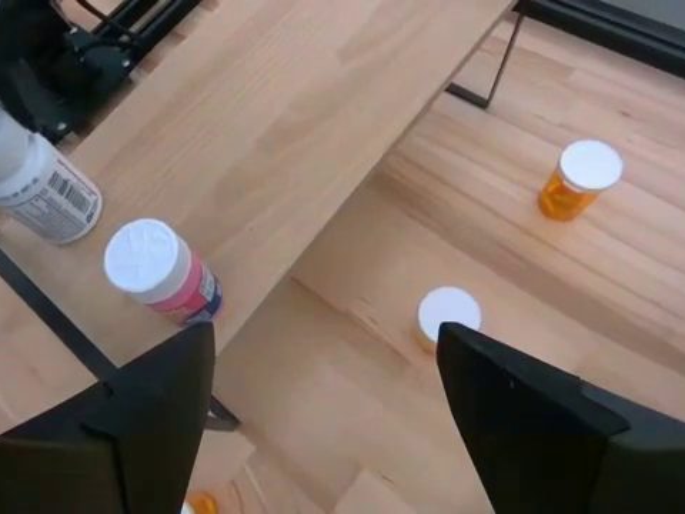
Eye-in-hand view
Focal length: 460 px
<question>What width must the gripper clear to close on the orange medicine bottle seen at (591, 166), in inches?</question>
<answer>1.7 inches</answer>
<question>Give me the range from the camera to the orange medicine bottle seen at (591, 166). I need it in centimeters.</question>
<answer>36.5 centimeters</answer>
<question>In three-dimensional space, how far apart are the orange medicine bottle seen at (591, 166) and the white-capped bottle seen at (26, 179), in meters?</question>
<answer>0.404 meters</answer>
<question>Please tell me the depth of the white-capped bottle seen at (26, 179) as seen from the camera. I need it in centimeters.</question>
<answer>25.8 centimeters</answer>
